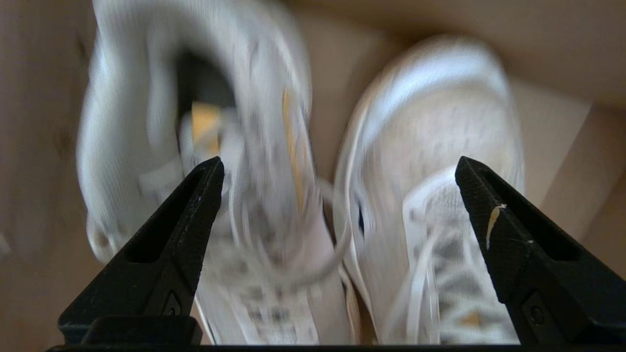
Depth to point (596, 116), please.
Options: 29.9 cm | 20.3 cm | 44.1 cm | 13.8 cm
20.3 cm
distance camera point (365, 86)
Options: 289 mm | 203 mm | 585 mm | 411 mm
203 mm
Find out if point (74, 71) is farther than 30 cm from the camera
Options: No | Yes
No
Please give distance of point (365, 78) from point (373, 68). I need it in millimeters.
8 mm
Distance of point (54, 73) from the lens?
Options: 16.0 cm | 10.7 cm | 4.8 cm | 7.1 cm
16.0 cm
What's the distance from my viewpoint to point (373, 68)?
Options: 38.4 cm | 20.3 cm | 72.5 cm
20.3 cm
